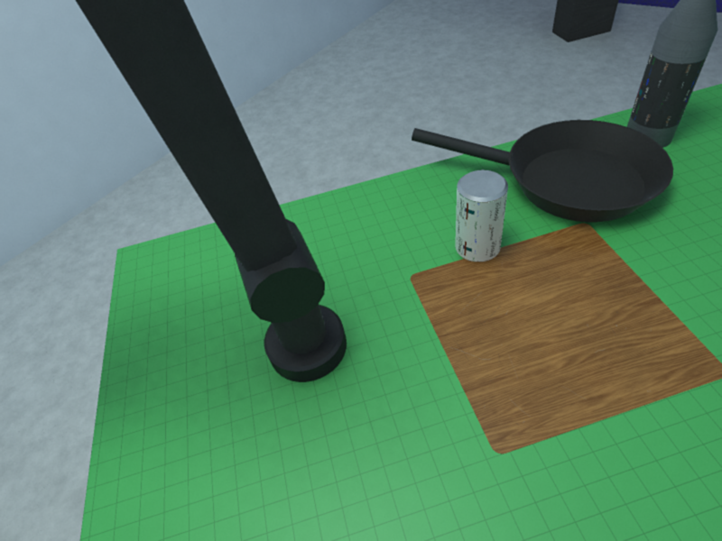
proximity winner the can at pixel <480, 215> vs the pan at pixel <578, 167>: the can
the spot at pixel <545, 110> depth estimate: 99.4 inches
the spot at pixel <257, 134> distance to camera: 107.7 inches
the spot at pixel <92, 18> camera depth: 11.4 inches
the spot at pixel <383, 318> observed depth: 25.5 inches
